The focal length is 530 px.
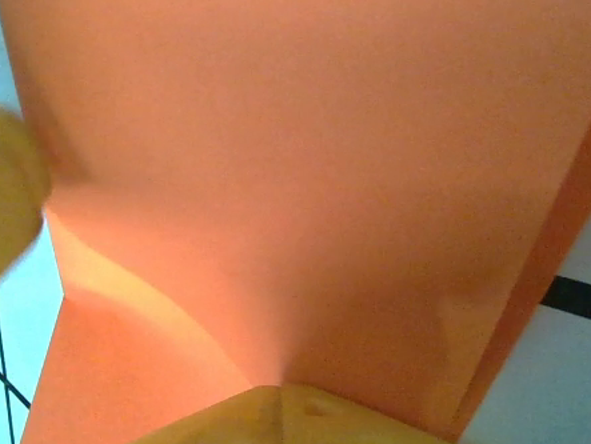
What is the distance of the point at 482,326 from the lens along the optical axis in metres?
0.067

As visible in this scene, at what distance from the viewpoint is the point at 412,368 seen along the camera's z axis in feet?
0.246

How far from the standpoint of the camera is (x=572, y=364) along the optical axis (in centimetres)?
6.2

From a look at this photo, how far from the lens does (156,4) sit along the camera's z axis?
9.2 cm

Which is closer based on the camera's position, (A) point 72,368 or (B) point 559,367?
(B) point 559,367

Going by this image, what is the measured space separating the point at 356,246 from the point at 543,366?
0.028 metres

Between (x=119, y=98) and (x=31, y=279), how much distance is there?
3.39 inches

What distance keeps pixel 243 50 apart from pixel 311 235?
3.0 cm

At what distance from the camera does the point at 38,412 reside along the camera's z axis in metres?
0.149

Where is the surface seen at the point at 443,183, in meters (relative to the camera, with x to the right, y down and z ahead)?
(0.018, -0.005, 0.066)

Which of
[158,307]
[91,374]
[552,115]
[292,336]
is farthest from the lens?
[91,374]

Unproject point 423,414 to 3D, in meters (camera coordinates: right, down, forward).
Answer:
(0.018, 0.027, 0.076)

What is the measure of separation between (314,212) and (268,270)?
15 mm

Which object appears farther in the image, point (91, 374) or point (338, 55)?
point (91, 374)

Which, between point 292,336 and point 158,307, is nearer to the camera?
point 292,336

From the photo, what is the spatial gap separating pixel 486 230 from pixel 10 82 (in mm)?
141

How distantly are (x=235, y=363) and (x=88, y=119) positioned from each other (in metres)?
0.065

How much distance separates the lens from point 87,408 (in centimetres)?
13.5

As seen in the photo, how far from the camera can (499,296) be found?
6.5 cm

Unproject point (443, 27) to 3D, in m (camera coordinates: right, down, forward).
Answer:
(0.017, -0.023, 0.061)

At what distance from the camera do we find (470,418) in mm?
72

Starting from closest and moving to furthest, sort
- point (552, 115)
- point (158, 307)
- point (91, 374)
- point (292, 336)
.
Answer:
1. point (552, 115)
2. point (292, 336)
3. point (158, 307)
4. point (91, 374)

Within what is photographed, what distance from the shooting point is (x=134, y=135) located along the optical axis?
10.7 centimetres
